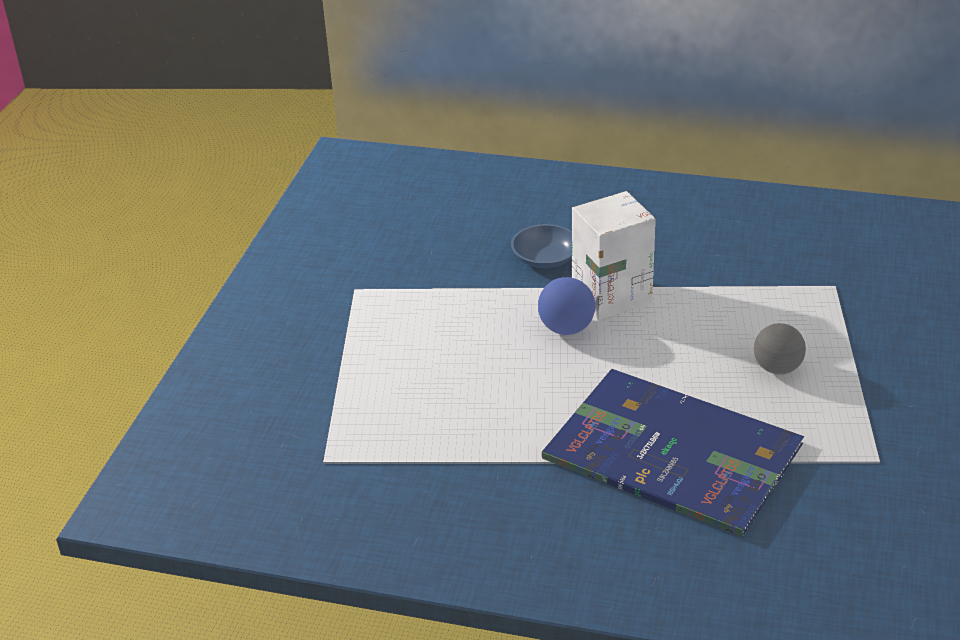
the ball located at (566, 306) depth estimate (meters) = 1.7
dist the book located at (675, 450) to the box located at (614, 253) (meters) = 0.3
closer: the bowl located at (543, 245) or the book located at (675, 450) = book
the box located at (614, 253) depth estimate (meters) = 1.7
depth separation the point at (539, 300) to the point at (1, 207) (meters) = 2.0
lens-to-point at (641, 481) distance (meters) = 1.5
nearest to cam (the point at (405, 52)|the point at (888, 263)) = point at (888, 263)
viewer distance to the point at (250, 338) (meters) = 1.7
